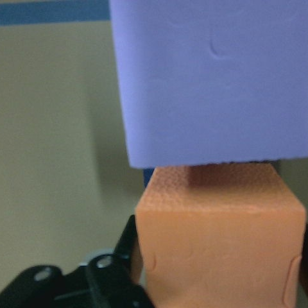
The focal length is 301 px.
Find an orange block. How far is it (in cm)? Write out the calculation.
Pixel: (221, 243)
Opposite edges: (138, 235), (303, 235)
Span in pixels = 303 - 138 = 165 px
True span ~ 5.8 cm
Distance = focal length * true span / span in pixels = 301 * 5.8 / 165 = 10.6 cm
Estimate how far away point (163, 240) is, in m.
0.107
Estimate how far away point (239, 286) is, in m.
0.112
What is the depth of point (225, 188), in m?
0.118
